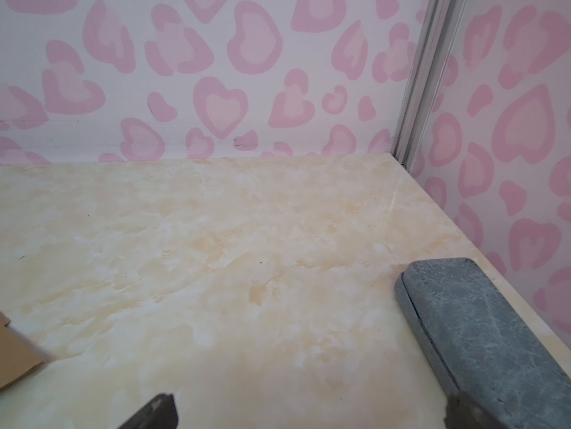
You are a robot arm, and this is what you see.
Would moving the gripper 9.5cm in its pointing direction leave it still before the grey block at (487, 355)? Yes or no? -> No.
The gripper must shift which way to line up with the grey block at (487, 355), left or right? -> Right.
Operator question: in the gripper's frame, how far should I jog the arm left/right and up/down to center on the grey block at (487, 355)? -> Right: 11.3cm / down: 4.6cm.
